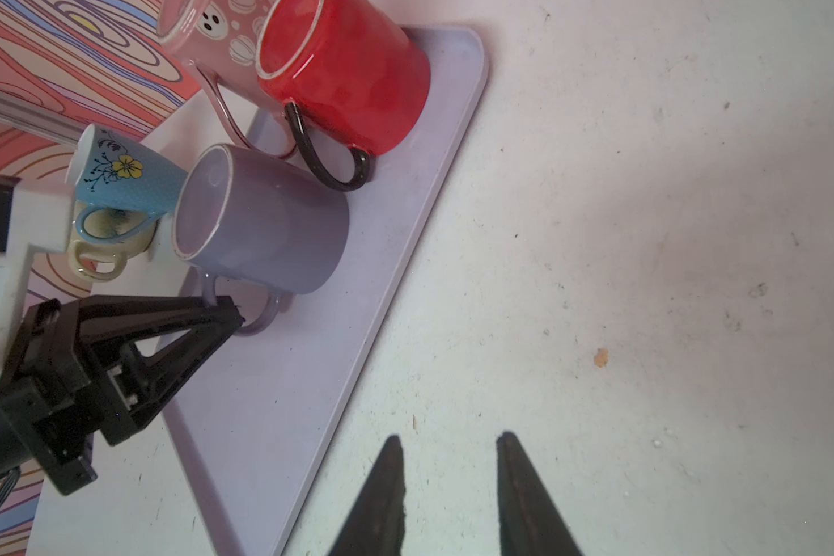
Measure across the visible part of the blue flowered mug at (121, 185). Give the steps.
Actual size ≈ 12.9 cm
Edge pixels: (98, 242), (139, 143)
Apparent size = sqrt((139 - 98)^2 + (242 - 143)^2) = 107 px
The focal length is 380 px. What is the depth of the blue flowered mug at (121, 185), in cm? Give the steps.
Depth = focal length * actual size / apparent size = 380 * 12.9 / 107 = 45.8 cm
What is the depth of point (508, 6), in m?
0.251
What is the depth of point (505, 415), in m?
0.188
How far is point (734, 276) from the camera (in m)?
0.149
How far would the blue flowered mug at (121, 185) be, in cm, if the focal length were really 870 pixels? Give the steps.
Depth = focal length * actual size / apparent size = 870 * 12.9 / 107 = 104.9 cm
